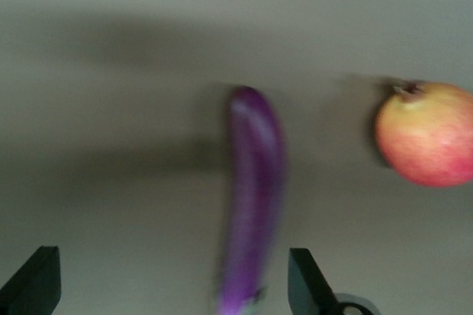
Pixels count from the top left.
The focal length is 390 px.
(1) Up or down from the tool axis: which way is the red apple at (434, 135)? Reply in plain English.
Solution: In the gripper's own frame, pointing straight at the red apple at (434, 135) requires the gripper to move up.
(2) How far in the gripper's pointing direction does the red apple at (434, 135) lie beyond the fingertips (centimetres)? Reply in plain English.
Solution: The approach-axis offset between the TCP and the red apple at (434, 135) is 11.4 cm.
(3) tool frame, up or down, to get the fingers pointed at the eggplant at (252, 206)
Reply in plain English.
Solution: For pointing at the eggplant at (252, 206), the required vertical shift in the gripper's frame is down.
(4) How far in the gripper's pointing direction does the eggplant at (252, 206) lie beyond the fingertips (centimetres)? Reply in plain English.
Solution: The approach-axis offset between the TCP and the eggplant at (252, 206) is 12.6 cm.
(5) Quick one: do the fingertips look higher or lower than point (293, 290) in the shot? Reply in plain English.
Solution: The fingertips are higher in the shot.
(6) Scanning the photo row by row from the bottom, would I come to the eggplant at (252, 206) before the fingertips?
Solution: No.
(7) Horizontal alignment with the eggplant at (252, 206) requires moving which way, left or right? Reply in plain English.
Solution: Compared with the jaws, the eggplant at (252, 206) is off to the right.
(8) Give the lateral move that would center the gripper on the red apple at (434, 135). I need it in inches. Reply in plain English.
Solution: The left/right displacement of the red apple at (434, 135) relative to the tool tip is 7.0 in to the right.
